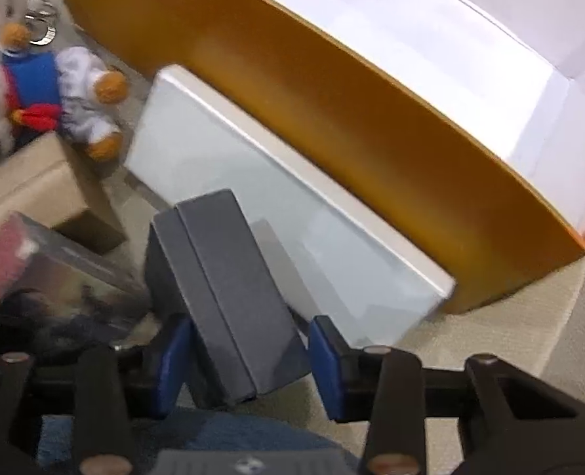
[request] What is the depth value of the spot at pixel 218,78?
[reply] It's about 20.1 cm away.
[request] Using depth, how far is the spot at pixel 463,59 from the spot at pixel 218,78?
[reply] I'd say 17.4 cm.
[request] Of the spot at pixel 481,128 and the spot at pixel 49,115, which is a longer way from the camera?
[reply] Looks like the spot at pixel 481,128.
